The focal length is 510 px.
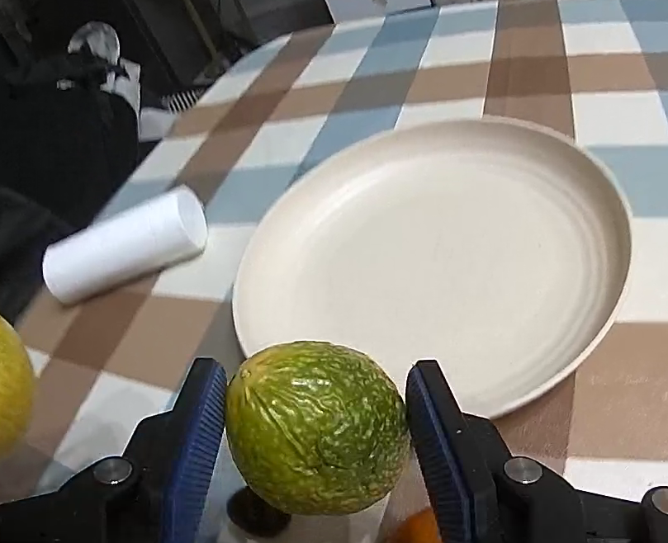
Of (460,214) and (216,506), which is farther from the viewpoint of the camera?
(460,214)

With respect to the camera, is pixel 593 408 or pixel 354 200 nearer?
pixel 593 408

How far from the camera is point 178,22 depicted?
2.019 metres

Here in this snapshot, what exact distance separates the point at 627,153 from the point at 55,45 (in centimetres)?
255.7

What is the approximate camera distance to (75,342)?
12.23 inches

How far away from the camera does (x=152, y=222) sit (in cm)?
31.2

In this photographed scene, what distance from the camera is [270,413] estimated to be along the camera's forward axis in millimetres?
113

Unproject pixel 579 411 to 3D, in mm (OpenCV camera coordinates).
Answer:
(94, 54, 173)

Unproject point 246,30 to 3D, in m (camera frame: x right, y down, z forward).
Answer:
(-0.435, -1.215, 2.328)

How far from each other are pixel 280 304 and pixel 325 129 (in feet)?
0.591

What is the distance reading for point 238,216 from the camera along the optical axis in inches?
13.44

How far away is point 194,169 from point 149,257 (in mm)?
124

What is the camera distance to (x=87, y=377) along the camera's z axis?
0.281 m

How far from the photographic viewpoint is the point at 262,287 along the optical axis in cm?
26.3

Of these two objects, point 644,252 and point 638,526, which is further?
point 644,252

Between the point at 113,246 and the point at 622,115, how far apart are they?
344mm

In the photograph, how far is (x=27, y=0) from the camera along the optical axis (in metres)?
1.853

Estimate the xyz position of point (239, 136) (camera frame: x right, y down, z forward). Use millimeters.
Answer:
(-83, -118, 428)

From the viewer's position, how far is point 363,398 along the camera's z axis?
0.117 meters

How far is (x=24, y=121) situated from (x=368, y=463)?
73.7cm

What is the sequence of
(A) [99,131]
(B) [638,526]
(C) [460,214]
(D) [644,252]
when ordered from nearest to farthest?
1. (B) [638,526]
2. (D) [644,252]
3. (C) [460,214]
4. (A) [99,131]

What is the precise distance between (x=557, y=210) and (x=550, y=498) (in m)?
0.199

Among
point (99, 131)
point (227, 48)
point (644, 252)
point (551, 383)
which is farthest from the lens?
point (227, 48)
